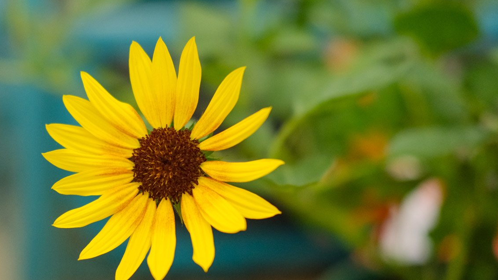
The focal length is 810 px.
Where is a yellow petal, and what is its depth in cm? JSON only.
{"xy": [187, 84], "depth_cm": 29.0}
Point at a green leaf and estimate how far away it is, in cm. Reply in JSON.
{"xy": [349, 84], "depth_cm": 46.1}
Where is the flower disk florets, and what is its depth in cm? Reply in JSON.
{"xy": [167, 163], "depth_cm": 31.7}
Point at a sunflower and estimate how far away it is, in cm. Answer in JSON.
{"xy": [157, 163], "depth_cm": 32.1}
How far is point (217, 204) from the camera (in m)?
0.30
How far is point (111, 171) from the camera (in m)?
0.31
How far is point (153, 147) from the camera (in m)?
0.32
